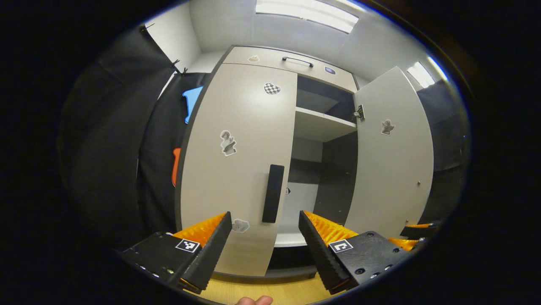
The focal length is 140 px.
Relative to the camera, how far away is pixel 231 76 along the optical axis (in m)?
0.29

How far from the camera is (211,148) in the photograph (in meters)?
0.27

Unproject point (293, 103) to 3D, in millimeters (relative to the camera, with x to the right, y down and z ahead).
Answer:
(60, -138, 301)

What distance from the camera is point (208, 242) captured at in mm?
73

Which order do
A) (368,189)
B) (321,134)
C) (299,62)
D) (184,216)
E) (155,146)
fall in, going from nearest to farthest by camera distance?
1. (184,216)
2. (368,189)
3. (299,62)
4. (321,134)
5. (155,146)

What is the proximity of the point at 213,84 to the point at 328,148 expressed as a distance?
494 mm

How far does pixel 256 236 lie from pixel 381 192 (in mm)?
321

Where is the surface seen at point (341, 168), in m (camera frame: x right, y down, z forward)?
(0.254, 0.057, 0.426)

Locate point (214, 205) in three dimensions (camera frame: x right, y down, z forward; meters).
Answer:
(-0.119, 0.125, 0.255)

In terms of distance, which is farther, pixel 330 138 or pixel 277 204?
pixel 330 138

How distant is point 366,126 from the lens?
305mm

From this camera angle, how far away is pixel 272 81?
0.30 meters

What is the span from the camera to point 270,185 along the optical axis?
0.25m

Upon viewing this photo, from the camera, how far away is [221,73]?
0.938 ft

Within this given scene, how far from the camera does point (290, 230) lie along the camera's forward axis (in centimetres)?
45.2

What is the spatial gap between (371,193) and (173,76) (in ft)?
4.19

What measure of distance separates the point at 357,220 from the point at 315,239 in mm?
323

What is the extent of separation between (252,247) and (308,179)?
39.9cm

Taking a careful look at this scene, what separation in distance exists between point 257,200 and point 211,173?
114 millimetres

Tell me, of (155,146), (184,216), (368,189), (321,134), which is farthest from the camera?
(155,146)

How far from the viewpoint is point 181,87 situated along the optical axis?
2.144 feet

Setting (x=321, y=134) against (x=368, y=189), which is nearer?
(x=368, y=189)

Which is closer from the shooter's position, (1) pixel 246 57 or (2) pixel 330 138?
(1) pixel 246 57
